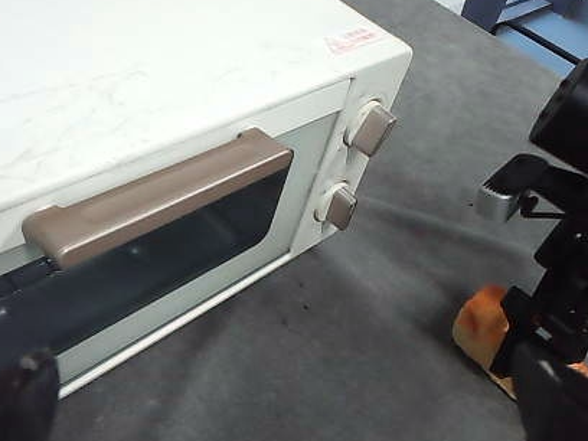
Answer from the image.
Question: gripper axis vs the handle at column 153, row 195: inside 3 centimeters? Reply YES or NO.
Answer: NO

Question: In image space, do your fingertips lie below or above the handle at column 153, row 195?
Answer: Below

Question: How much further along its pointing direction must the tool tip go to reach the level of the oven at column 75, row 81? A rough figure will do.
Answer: 22 centimeters

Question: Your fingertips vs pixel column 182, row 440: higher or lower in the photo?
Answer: Higher

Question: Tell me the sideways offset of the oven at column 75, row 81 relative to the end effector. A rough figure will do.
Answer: Left by 11 centimeters

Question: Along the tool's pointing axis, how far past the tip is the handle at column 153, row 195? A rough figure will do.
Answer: 18 centimeters

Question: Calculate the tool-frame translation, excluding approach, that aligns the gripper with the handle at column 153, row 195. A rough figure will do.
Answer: Left by 6 centimeters and down by 3 centimeters

